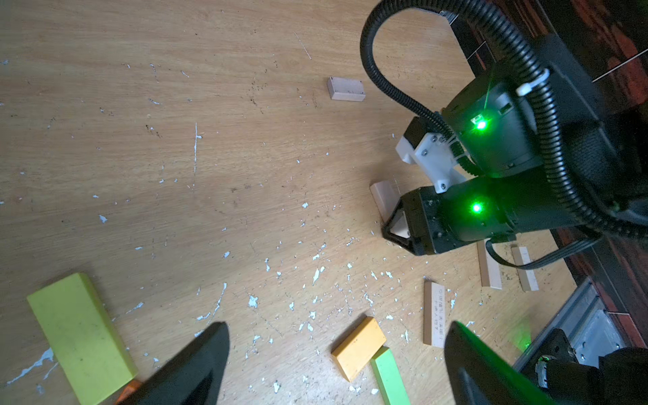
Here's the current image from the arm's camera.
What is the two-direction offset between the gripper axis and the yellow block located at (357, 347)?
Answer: Right by 0.028 metres, down by 0.155 metres
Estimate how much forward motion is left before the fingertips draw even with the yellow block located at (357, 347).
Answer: Approximately 0.094 metres
